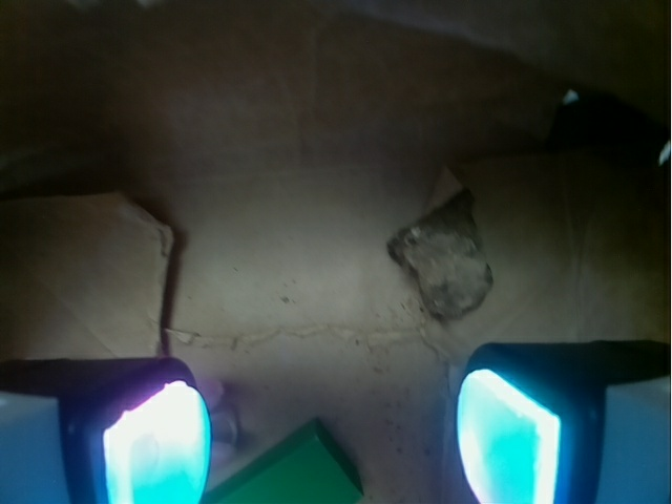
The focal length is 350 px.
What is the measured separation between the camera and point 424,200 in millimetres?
134

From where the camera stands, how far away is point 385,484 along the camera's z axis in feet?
0.405

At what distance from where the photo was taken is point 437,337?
12.8cm

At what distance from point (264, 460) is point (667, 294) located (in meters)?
0.163

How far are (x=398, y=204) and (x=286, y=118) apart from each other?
2.10 inches

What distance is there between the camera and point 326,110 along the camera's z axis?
125 mm

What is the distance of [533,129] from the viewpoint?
125 millimetres

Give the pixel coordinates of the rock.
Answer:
[445,264]

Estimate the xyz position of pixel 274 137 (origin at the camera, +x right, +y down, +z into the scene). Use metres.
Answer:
(-0.017, -0.046, 0.133)

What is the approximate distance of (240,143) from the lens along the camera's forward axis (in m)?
0.134

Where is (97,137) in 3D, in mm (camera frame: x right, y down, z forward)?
(-82, -44, 123)

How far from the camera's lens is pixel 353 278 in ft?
0.435

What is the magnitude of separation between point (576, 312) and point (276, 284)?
115 mm

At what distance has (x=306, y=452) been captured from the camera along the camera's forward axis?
0.381 feet

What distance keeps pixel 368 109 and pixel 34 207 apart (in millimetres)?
140
